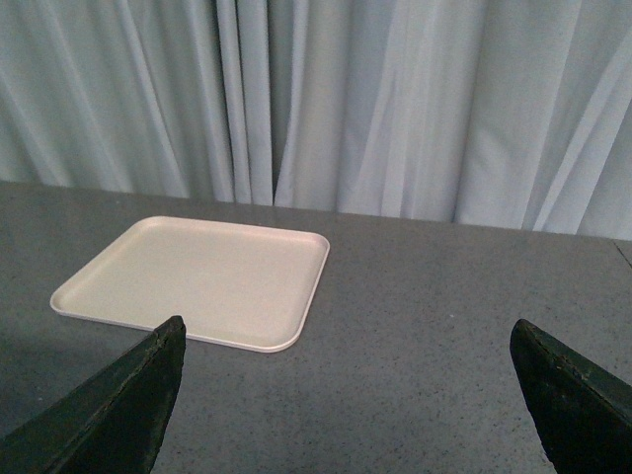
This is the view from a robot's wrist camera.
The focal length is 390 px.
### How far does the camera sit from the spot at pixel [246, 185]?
26 in.

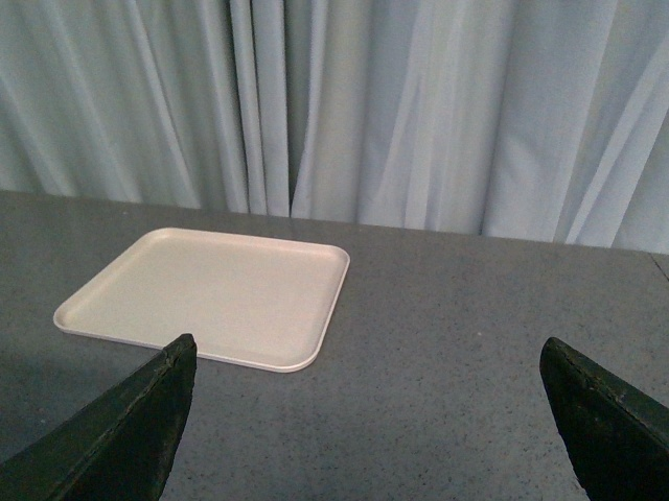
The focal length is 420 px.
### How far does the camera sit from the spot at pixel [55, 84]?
26 in.

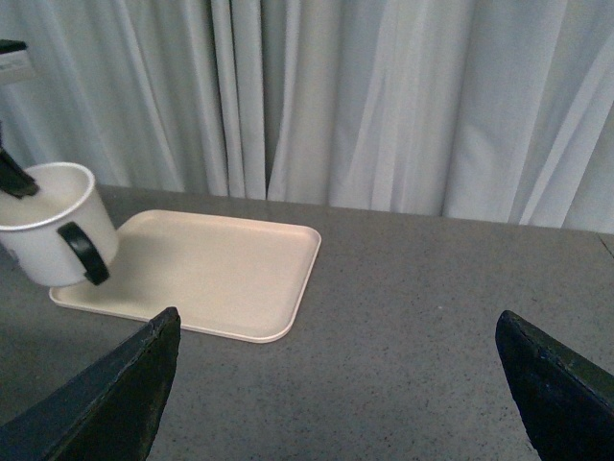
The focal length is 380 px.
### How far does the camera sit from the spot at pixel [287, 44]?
20 in.

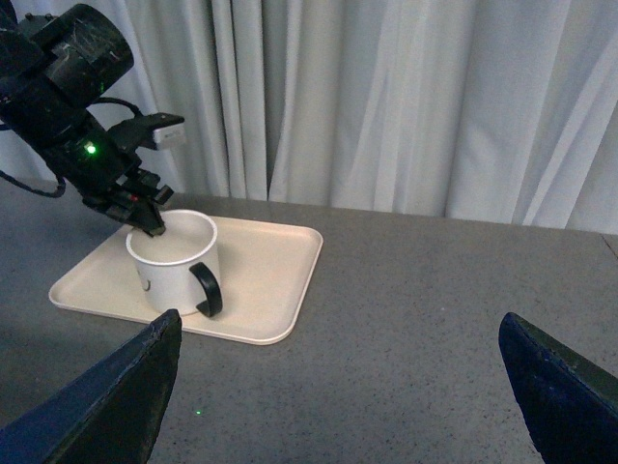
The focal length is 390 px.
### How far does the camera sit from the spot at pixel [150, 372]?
3 in.

